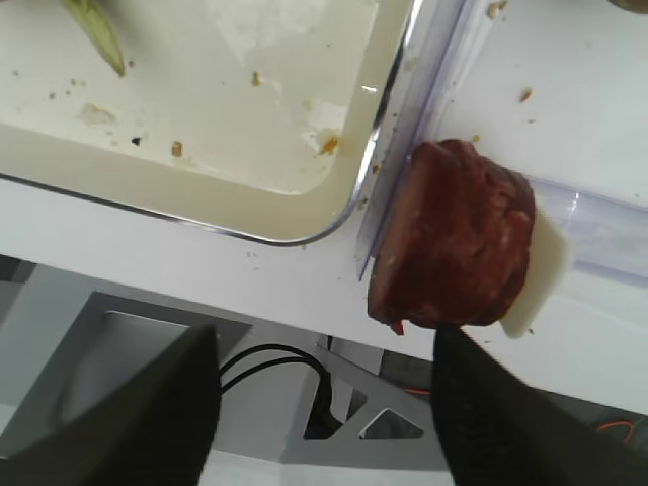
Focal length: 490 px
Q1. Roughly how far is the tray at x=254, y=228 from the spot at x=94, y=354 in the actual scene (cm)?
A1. I get 31.0 centimetres.

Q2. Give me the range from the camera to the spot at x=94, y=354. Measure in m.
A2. The spot at x=94, y=354 sits about 0.427 metres away.

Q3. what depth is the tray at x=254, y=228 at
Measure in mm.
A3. Roughly 193 millimetres from the viewpoint.

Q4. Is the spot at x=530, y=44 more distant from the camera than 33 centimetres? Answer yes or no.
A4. no

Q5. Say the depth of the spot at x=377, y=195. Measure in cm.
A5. 20.8 centimetres or so.

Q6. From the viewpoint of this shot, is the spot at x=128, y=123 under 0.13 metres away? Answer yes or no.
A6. no

